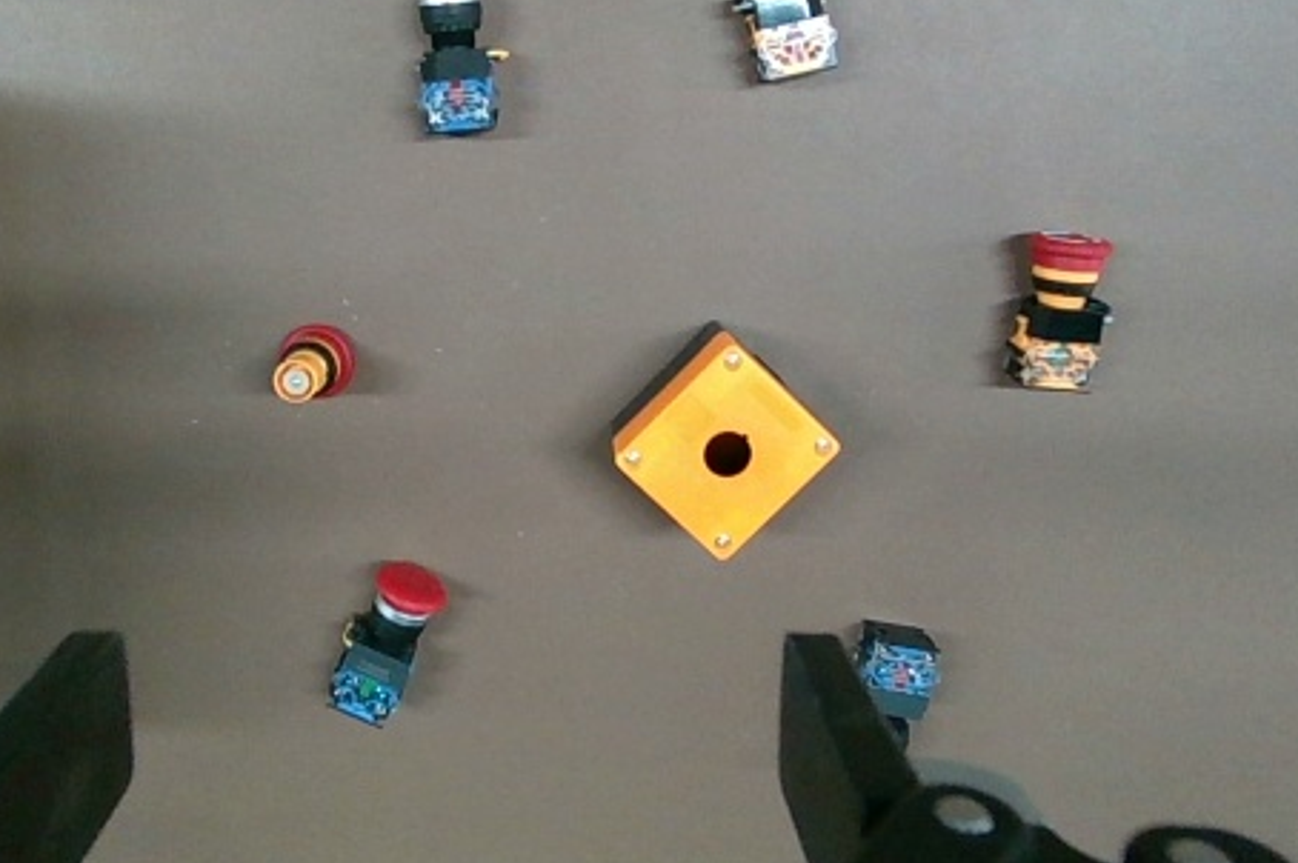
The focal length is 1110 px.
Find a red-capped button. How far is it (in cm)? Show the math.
Location: (410, 587)
Edge pixels: (378, 573), (445, 606)
Apparent span = sqrt((445 - 378)^2 + (606 - 573)^2) = 75 px
True span: about 3.8 cm
Depth = focal length * true span / apparent span = 1110 * 3.8 / 75 = 56.2 cm
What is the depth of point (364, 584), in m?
0.586
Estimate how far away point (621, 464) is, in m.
0.510
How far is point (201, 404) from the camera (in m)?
0.572
